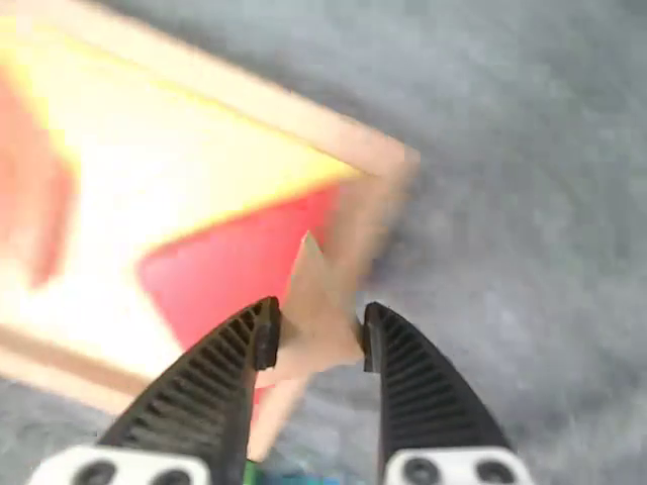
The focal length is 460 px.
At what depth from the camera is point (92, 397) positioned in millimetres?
158

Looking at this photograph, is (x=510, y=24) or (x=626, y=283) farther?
(x=626, y=283)

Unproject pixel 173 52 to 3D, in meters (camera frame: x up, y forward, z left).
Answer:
(0.046, 0.116, 0.036)

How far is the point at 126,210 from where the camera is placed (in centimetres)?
13.9

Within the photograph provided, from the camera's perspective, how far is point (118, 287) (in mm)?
150

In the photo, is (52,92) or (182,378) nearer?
(182,378)

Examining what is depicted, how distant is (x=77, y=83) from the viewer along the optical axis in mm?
126

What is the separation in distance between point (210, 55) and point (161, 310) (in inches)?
3.03

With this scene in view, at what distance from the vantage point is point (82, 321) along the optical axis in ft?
0.510

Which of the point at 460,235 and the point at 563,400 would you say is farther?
the point at 563,400

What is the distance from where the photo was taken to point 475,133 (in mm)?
129

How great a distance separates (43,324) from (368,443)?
0.121 metres

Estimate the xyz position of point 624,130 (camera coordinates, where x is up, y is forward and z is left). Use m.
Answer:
(0.029, 0.127, -0.085)

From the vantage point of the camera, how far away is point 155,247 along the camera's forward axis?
143 millimetres

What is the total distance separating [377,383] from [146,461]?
0.101 meters

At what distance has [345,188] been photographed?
0.126 meters

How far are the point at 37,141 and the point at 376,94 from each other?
0.320 feet
